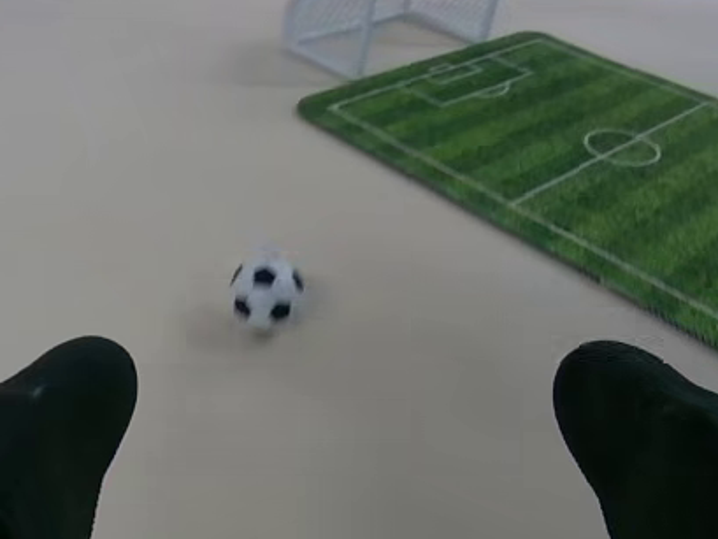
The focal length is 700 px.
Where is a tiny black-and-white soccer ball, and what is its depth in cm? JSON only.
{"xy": [269, 287], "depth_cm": 19.5}
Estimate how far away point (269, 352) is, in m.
0.200
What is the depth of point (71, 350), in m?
0.095
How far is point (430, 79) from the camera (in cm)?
34.3
